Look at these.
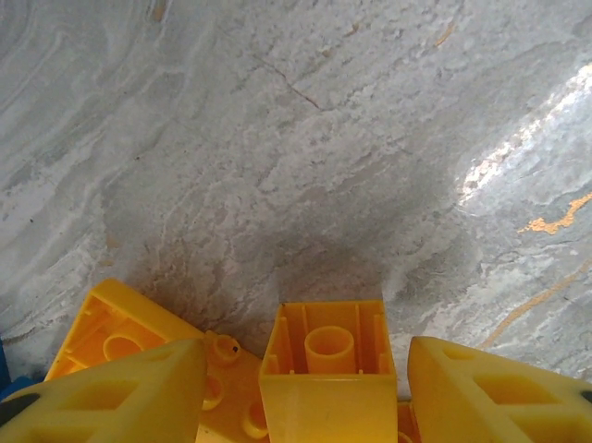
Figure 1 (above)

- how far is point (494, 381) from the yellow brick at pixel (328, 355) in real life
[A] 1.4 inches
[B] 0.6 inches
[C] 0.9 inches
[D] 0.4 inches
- A
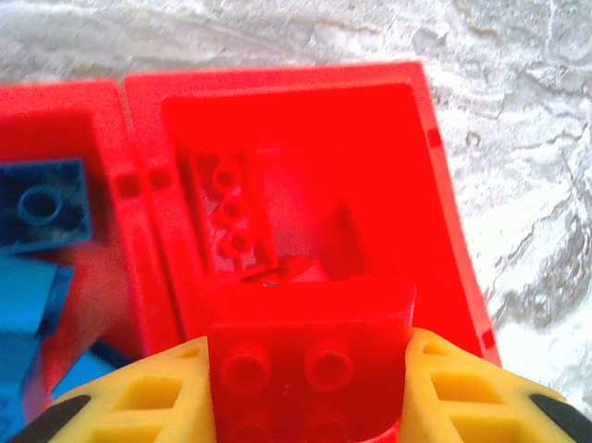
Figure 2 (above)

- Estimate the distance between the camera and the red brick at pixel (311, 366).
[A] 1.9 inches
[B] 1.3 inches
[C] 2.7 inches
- C
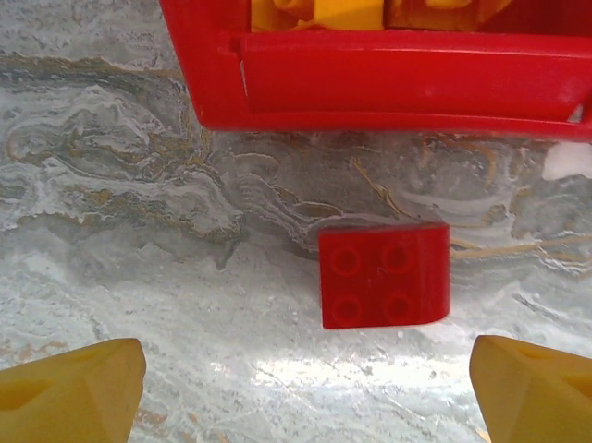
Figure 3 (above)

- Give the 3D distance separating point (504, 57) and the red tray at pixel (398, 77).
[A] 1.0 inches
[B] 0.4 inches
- A
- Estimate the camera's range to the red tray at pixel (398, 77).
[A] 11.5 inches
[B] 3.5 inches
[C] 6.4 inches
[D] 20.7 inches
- B
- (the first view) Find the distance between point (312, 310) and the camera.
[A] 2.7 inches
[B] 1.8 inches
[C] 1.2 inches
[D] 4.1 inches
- D
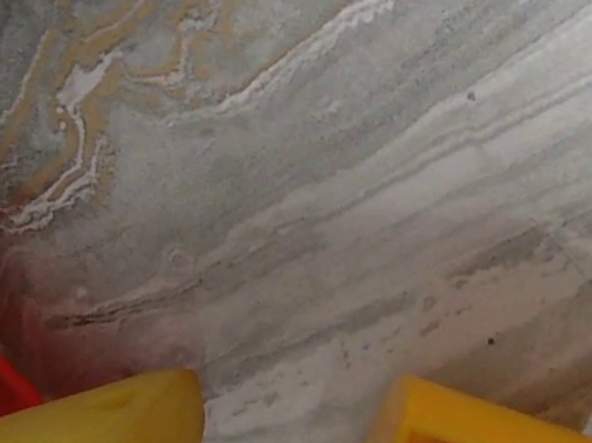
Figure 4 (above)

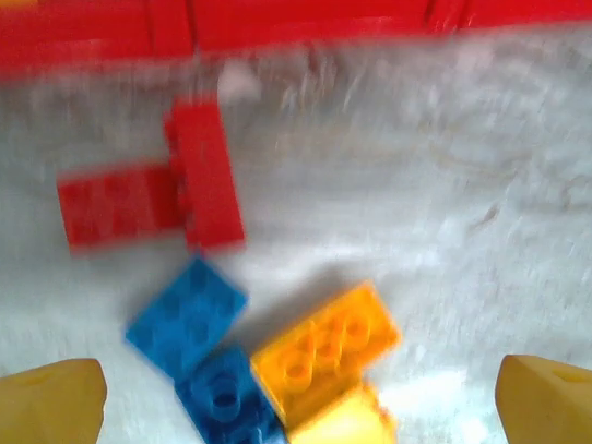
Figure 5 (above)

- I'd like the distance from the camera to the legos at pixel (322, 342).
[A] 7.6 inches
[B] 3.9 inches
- A
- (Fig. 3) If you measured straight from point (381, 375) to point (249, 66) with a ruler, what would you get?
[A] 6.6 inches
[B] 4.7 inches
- B
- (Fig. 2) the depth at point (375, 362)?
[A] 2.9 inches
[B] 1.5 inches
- A
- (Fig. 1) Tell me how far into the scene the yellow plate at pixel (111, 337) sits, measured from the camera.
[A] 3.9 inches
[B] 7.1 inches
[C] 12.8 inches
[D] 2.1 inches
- A
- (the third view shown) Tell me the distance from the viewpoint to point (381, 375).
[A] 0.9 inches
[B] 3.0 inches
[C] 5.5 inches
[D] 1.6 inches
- C
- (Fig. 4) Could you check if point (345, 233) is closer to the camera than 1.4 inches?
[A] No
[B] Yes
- A
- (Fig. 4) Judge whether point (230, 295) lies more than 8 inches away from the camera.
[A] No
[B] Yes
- A
